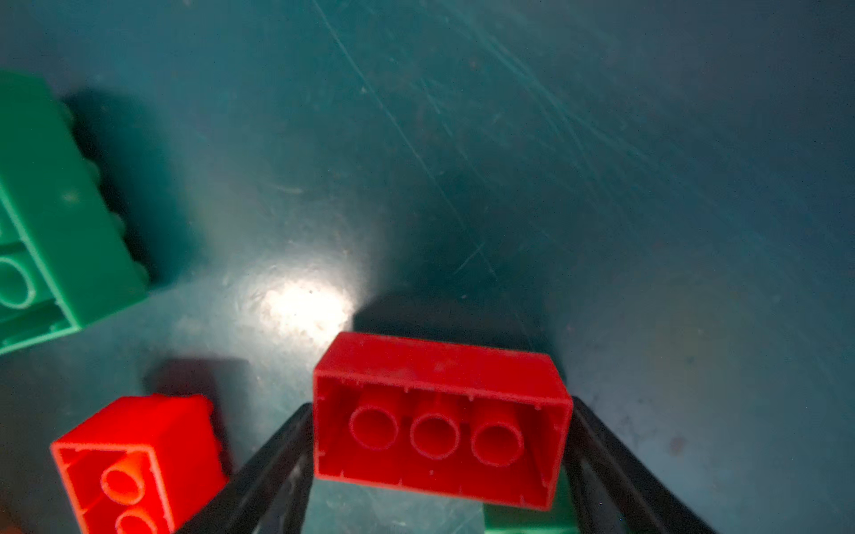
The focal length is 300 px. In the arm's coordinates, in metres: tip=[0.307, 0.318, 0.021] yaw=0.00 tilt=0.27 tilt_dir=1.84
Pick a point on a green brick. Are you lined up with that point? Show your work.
Green brick: pixel (72, 277)
Where the gripper would land: (425, 419)
Error right in the picture ~ -0.090 m
Error up in the picture ~ 0.046 m
Picture right, in the arm's axes = (cos(yaw), sin(yaw)) = (cos(0.00), sin(0.00)) = (1.000, 0.000)
Picture up, in the arm's axes = (-sin(yaw), cos(yaw)) = (0.000, 1.000)
Move = error right * picture right + error up * picture up = -0.090 * (1.000, 0.000) + 0.046 * (0.000, 1.000) = (-0.090, 0.046) m
Goal = tip + move = (0.307, 0.318) + (-0.090, 0.046) = (0.217, 0.364) m
Distance to move = sqrt((-0.090)**2 + 0.046**2) = 0.101 m
Lined up (within 0.02 m)? 0.101 >= 0.02, so no
